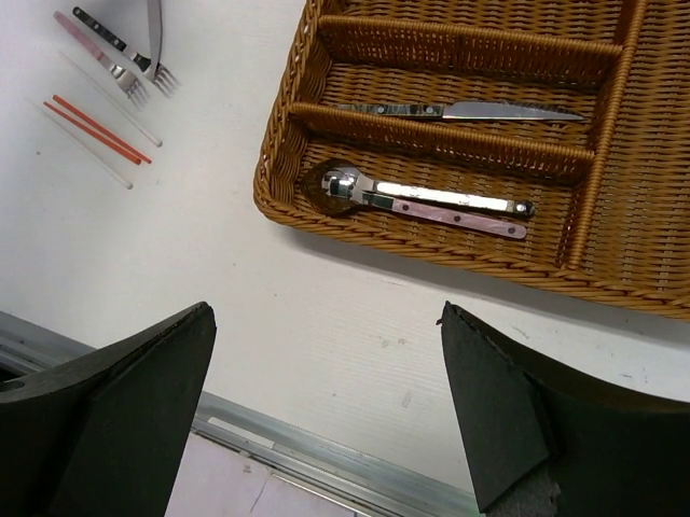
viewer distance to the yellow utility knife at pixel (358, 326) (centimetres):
Not in view
the spot at (340, 364) distance from viewpoint (centimetres):
39.9
can see the spoon:
YES
depth at the dark-handled knife at pixel (453, 111) (centimetres):
38.7
